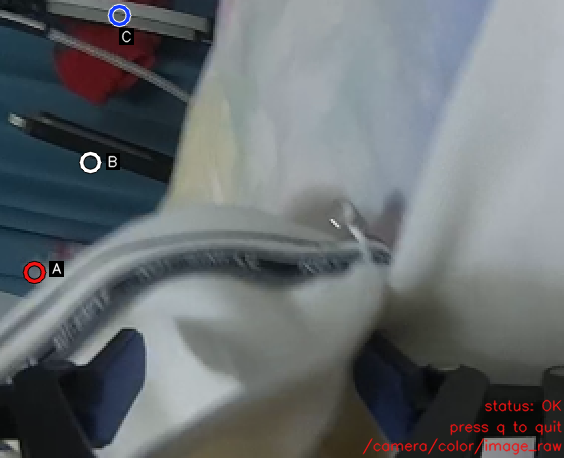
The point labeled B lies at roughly 1.79 metres from the camera.
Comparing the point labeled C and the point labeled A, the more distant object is the point labeled A.
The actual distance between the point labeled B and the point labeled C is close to 0.73 metres.
